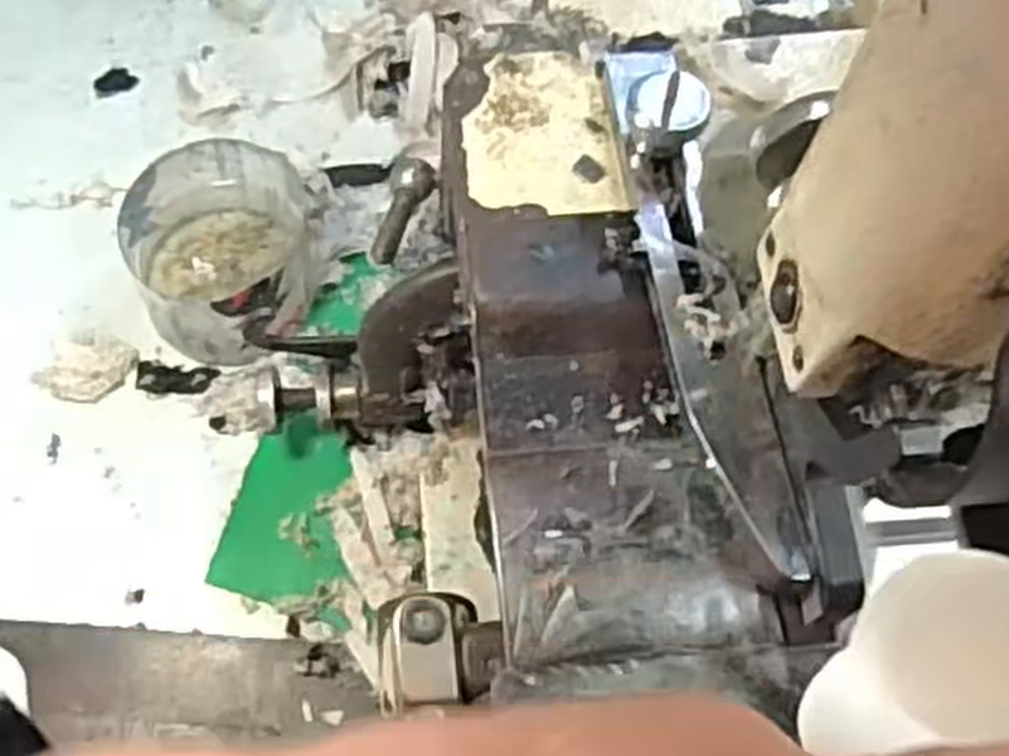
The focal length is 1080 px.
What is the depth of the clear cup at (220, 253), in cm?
41.0
